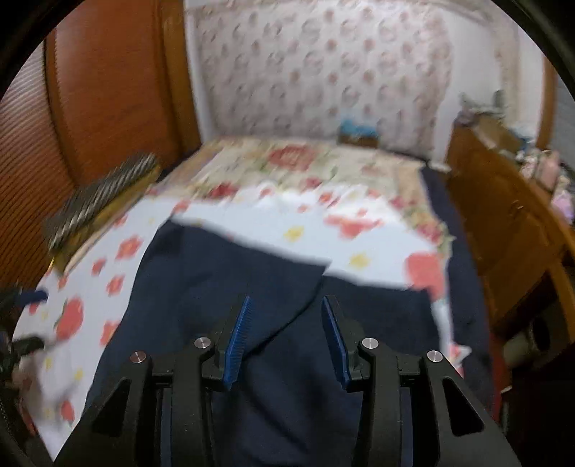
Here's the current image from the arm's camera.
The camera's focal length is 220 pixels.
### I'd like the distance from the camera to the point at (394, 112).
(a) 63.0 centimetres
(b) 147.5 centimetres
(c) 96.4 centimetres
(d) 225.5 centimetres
b

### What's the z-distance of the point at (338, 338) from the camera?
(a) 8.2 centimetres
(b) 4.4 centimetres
a

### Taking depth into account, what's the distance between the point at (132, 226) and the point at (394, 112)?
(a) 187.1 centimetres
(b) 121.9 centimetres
a

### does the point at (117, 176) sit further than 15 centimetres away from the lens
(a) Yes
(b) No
a

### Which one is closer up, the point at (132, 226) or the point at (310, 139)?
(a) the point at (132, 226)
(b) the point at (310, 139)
a

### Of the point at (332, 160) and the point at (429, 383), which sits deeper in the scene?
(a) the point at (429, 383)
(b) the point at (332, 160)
b

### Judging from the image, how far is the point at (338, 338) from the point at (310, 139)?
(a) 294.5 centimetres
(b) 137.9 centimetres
b

